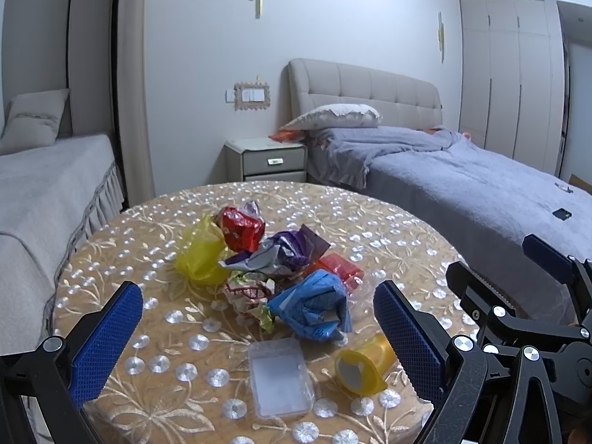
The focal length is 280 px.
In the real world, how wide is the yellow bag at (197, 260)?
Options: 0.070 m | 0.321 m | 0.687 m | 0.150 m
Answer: 0.070 m
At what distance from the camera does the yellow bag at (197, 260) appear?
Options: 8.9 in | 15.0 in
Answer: 15.0 in
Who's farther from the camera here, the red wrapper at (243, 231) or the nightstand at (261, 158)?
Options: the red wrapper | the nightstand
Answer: the nightstand
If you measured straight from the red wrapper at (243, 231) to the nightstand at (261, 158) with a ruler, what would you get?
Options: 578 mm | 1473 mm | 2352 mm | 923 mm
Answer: 1473 mm
